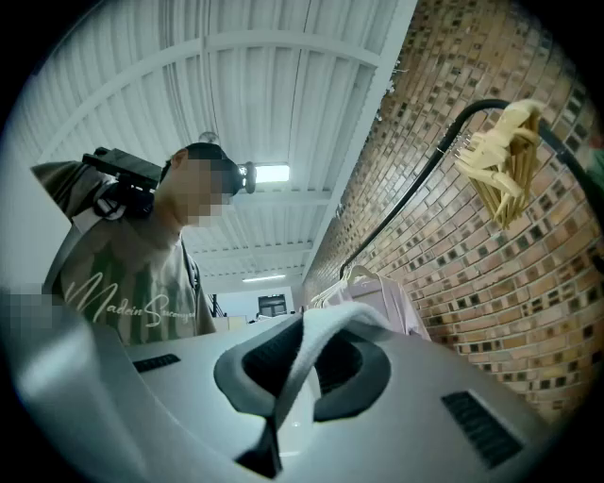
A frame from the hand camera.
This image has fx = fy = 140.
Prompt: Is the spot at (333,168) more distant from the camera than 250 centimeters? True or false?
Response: false

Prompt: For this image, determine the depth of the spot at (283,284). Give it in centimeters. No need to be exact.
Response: 390 centimeters

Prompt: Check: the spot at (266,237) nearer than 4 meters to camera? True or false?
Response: true

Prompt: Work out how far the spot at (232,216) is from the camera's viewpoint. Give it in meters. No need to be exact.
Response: 2.12 meters

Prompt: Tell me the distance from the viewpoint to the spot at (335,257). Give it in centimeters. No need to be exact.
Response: 196 centimeters

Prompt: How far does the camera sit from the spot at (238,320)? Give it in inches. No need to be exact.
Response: 200 inches

